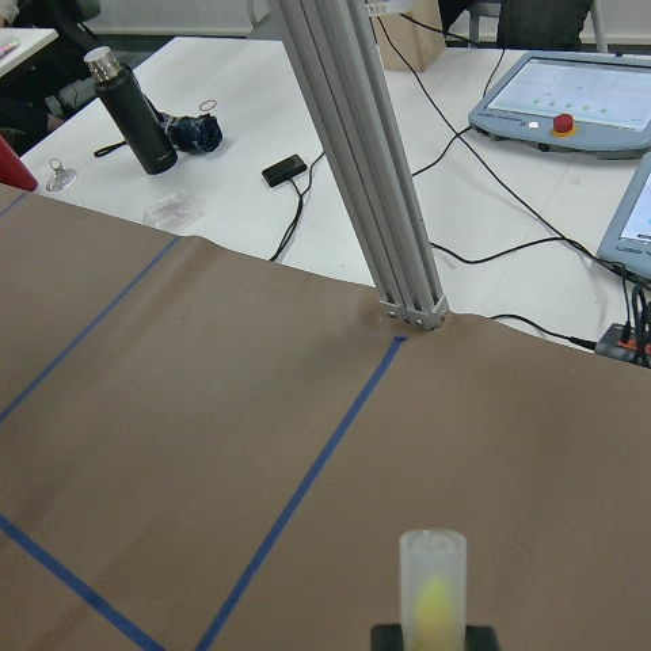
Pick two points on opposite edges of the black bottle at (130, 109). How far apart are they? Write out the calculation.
Actual size ≈ 6.8 cm
Edge pixels: (113, 119), (146, 100)
Size in the image = √((146 - 113)² + (119 - 100)²) = 38 px
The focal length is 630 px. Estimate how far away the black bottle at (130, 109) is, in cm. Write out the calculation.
Distance from the camera = focal length · actual size / size in the image = 630 · 6.8 / 38 = 112.7 cm
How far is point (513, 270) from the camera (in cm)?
81.6
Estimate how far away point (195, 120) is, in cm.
120.1
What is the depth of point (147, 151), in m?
1.182
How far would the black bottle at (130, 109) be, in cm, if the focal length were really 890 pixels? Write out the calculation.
Distance from the camera = focal length · actual size / size in the image = 890 · 6.8 / 38 = 159.3 cm
